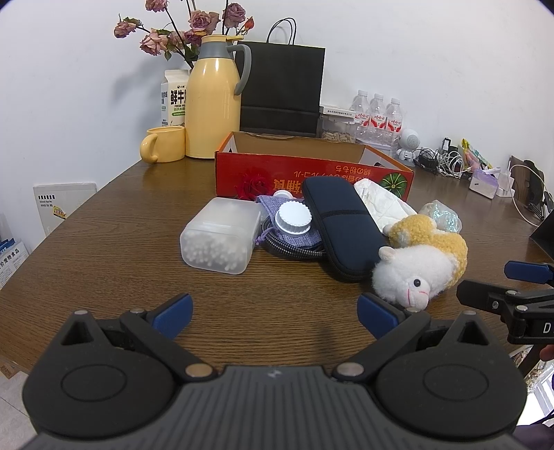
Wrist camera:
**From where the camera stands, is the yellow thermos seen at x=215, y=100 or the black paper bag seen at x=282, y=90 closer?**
Looks like the yellow thermos.

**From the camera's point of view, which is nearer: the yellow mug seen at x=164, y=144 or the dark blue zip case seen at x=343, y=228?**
That would be the dark blue zip case.

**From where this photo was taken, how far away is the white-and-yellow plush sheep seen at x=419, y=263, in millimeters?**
The white-and-yellow plush sheep seen at x=419, y=263 sits about 199 millimeters away.

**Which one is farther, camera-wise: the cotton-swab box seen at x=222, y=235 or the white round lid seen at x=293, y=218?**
The more distant is the white round lid.

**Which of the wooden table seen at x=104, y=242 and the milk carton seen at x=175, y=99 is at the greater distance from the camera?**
My answer is the milk carton.

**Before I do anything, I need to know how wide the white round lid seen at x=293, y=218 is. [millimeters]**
About 39 millimeters, judging by the image.

